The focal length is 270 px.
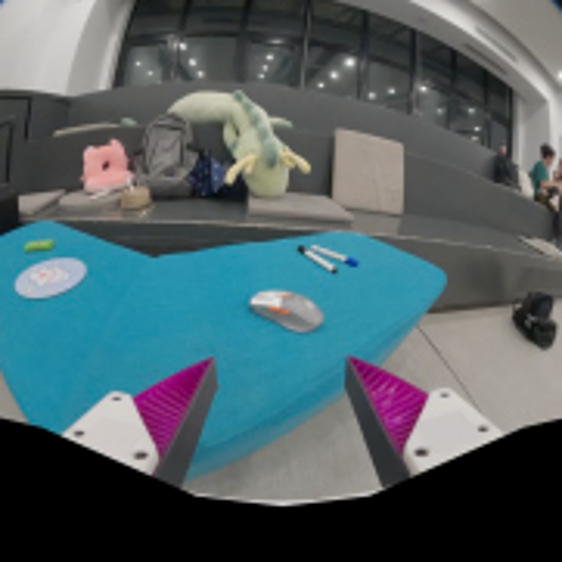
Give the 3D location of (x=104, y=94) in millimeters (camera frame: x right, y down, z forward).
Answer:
(-1444, -1454, 1414)

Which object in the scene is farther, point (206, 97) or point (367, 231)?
point (206, 97)

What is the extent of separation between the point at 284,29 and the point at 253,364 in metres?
3.390

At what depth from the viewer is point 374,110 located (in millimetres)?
1827

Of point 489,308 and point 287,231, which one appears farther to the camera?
point 489,308

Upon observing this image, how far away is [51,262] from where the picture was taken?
1.606ft

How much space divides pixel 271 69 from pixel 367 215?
2256 mm

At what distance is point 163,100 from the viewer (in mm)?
1571

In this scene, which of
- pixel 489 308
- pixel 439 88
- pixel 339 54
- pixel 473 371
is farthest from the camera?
pixel 439 88

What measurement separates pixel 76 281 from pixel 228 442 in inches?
17.57

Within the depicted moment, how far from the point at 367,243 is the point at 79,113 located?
2401 mm

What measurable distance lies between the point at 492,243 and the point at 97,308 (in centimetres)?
181.4

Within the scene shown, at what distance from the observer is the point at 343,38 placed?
7.089 feet

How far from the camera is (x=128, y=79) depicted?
2.034 m

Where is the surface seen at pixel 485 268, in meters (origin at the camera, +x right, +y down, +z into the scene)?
(1.153, -0.044, 1.207)

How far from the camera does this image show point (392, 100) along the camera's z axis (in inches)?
102.48

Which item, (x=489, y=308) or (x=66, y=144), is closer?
(x=66, y=144)

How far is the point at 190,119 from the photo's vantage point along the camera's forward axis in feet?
4.265

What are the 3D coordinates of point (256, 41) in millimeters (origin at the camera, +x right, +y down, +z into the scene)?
(-286, -2625, 2112)

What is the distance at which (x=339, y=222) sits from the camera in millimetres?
1116

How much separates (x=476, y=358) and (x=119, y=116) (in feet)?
9.081

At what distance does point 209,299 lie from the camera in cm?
47.0

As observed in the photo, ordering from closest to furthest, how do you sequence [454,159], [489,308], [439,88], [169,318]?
[169,318] < [489,308] < [454,159] < [439,88]
